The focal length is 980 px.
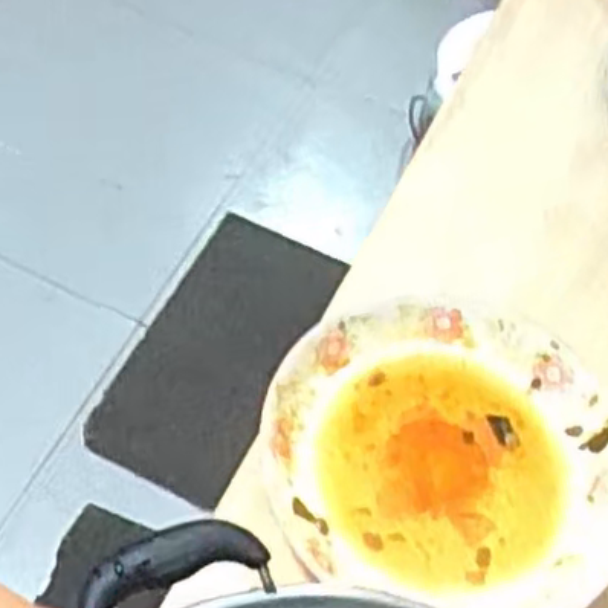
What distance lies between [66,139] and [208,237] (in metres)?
0.320

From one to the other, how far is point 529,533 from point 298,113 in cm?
124.0

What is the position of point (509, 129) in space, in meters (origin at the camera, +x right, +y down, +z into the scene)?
(0.145, -0.123, 0.708)

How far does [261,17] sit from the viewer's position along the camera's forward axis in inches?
72.76

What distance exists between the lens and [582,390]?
22.62 inches

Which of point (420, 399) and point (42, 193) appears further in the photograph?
point (42, 193)

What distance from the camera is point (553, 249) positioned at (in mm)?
646

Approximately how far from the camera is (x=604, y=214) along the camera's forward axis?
0.671 meters

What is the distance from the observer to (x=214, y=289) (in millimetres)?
1469

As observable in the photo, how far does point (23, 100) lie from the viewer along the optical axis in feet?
5.563

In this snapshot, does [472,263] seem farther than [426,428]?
Yes

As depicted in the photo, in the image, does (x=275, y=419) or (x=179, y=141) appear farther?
(x=179, y=141)

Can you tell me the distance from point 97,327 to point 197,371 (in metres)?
0.173

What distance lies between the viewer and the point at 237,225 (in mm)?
1555

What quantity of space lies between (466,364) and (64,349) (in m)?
0.955

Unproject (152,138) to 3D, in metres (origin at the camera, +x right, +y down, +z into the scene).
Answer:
(-0.254, -0.276, 1.637)

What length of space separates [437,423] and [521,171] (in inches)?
8.18

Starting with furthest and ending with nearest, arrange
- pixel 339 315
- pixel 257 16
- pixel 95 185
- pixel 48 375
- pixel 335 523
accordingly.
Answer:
1. pixel 257 16
2. pixel 95 185
3. pixel 48 375
4. pixel 339 315
5. pixel 335 523

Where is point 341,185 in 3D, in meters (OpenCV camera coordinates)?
(0.059, -0.190, 1.593)

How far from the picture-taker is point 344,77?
1.740 meters

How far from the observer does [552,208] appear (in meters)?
0.667

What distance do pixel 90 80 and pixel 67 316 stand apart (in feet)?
1.598

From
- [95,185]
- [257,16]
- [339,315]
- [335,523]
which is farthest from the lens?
[257,16]
